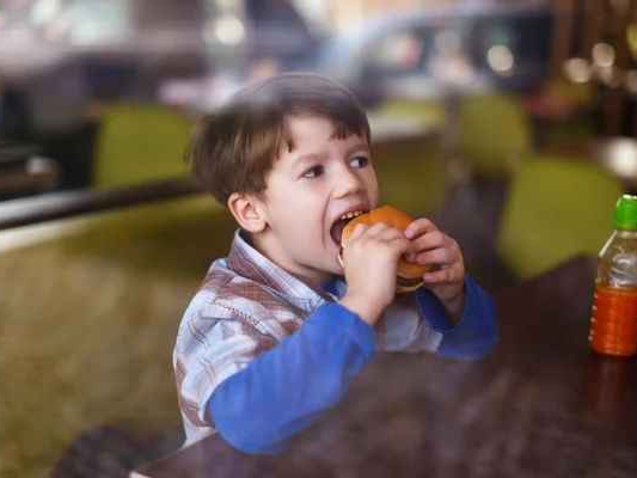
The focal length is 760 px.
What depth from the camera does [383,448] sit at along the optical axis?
77cm

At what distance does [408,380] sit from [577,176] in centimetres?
117

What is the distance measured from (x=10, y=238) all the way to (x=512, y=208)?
1.26 metres

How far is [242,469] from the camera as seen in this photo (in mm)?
700

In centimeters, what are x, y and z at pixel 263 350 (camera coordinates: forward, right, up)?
(65, -5, -9)

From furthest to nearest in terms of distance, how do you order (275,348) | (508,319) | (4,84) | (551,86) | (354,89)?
(551,86) → (4,84) → (508,319) → (354,89) → (275,348)

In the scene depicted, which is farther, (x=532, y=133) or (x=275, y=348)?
(x=532, y=133)

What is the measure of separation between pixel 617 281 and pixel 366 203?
49cm

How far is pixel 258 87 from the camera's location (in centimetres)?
68

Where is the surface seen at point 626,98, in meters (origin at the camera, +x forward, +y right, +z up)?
(5.44, 2.21, 1.01)

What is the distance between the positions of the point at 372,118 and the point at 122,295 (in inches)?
45.2

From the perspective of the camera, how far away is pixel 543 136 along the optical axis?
4781mm

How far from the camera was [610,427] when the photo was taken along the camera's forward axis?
84 centimetres

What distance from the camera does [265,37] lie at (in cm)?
197

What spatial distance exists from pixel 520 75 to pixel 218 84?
4872 millimetres

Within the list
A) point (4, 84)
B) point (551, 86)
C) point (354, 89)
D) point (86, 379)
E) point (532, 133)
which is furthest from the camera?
point (551, 86)

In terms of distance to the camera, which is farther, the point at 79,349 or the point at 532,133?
the point at 532,133

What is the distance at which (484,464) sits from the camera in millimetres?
764

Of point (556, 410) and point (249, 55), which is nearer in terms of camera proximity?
point (556, 410)

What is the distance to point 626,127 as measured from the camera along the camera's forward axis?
546cm

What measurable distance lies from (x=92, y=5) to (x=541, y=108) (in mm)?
3417

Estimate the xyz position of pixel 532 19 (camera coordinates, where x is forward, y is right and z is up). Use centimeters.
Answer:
(574, 162, 166)

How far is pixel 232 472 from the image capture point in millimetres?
698
